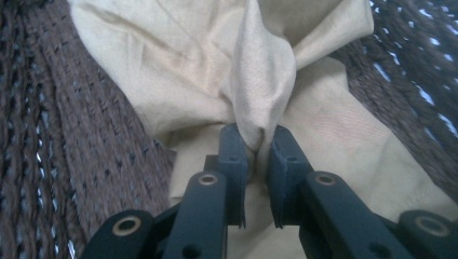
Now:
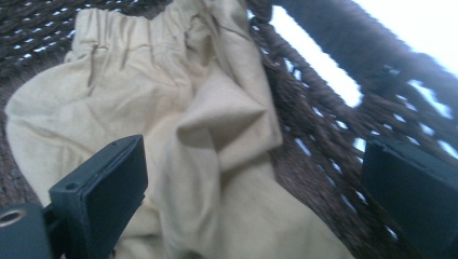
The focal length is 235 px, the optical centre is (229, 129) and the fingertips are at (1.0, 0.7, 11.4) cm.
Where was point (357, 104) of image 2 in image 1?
out of view
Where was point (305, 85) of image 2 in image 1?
out of view
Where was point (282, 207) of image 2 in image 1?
[357, 123]
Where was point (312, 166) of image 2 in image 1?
[393, 93]
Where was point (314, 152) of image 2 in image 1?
[397, 78]
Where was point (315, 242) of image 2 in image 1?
[390, 162]
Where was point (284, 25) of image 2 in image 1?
out of view
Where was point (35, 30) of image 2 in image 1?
out of view
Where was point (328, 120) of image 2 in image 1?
[443, 21]
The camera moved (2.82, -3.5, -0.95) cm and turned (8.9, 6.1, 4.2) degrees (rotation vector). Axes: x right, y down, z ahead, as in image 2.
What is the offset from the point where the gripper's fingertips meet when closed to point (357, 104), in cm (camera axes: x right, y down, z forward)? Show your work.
Same point in image 1: out of view, so can't triangulate
Estimated depth ≈ 12.0 cm
Right of the camera = (x - centre x) × depth / focal length = (357 - 229) × 12.0 / 235 = 6.5 cm
Down from the camera = (y - centre y) × depth / focal length = (104 - 129) × 12.0 / 235 = -1.3 cm
Offset = (right, down, depth) - fingertips = (6.5, -1.3, 12.0) - (1.0, 0.7, 11.4) = (5.5, -2.0, 0.6) cm
Is that point where the fingertips would close? no
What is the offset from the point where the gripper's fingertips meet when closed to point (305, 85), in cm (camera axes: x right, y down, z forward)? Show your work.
Same point in image 1: out of view, so can't triangulate
Estimated depth ≈ 14.9 cm
Right of the camera = (x - centre x) × depth / focal length = (305 - 229) × 14.9 / 235 = 4.8 cm
Down from the camera = (y - centre y) × depth / focal length = (85 - 129) × 14.9 / 235 = -2.8 cm
Offset = (right, down, depth) - fingertips = (4.8, -2.8, 14.9) - (1.0, 0.7, 11.4) = (3.8, -3.5, 3.5) cm
Is that point where the fingertips would close? no
